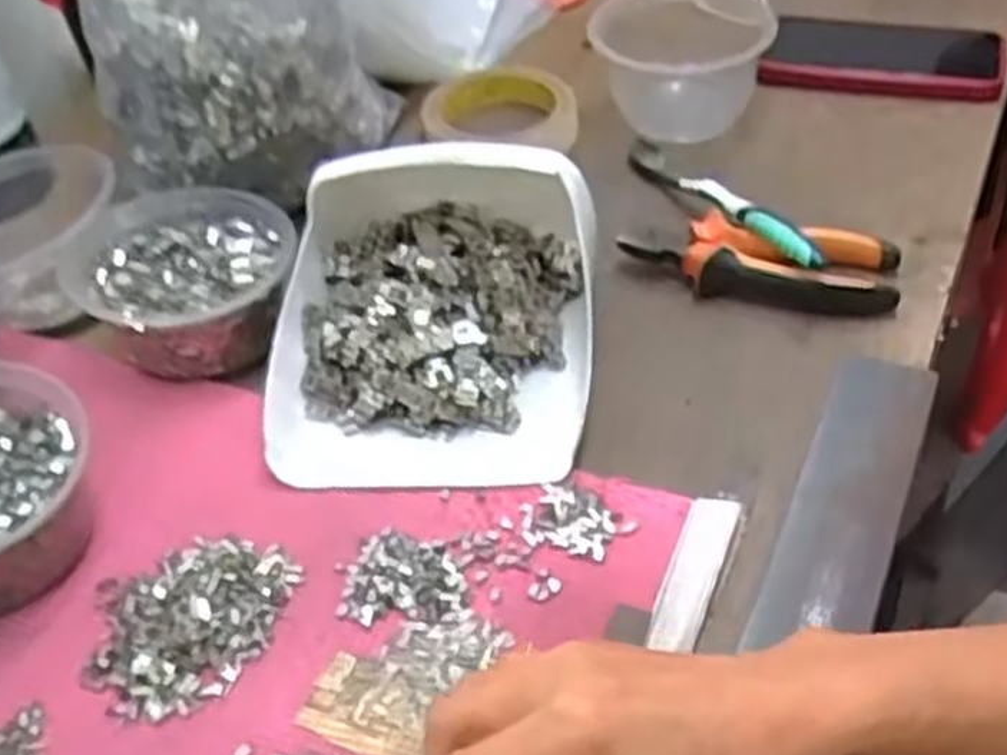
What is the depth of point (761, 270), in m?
0.597
